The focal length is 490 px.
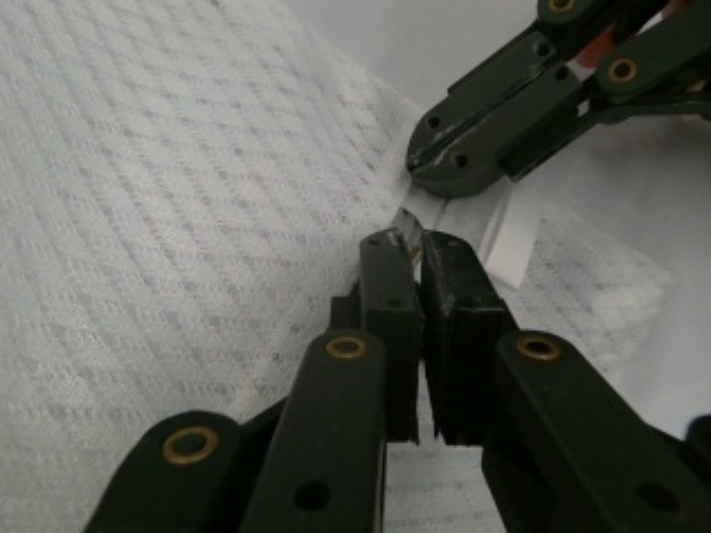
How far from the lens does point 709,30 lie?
0.299 feet

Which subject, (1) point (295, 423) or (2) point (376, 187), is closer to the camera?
(1) point (295, 423)

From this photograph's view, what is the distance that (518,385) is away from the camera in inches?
2.50

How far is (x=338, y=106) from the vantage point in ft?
0.421

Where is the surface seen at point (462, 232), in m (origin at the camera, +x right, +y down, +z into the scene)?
(0.029, -0.009, 0.130)

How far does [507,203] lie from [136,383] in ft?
0.332

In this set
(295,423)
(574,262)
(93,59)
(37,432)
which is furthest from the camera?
(574,262)

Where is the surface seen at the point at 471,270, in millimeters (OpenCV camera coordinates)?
(20, 1, 85)

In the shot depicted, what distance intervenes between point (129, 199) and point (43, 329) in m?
0.030

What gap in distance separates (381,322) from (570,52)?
82 millimetres

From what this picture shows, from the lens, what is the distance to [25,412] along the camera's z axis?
0.084 meters

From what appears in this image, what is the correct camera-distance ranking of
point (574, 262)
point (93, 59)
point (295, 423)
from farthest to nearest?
point (574, 262) > point (93, 59) > point (295, 423)

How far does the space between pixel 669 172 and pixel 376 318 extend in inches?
6.09

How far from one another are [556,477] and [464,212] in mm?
88

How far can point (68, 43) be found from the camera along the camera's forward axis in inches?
4.20

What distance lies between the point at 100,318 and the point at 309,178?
0.180ft

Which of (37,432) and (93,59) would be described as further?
(93,59)

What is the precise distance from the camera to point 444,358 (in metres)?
0.076

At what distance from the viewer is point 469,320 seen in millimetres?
74

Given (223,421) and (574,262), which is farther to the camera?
(574,262)

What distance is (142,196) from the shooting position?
0.337 feet

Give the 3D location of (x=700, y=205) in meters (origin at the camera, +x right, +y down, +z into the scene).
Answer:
(0.127, -0.022, 0.177)

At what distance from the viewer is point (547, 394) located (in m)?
0.061
